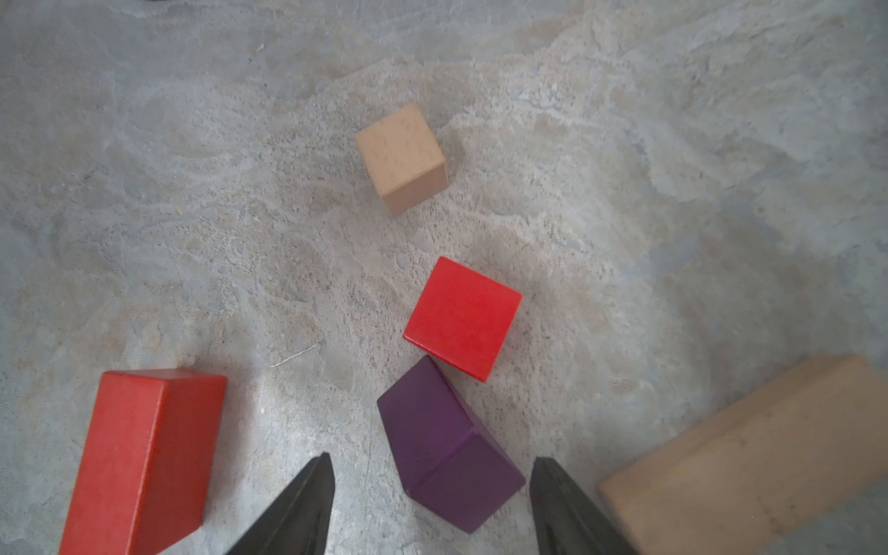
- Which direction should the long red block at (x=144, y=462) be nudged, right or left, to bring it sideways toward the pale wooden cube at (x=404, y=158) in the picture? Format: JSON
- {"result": "right"}
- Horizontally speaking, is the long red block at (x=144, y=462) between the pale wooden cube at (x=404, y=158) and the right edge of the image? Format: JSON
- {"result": "no"}
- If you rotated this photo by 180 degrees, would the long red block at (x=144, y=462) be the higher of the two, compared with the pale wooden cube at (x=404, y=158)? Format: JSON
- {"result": "yes"}
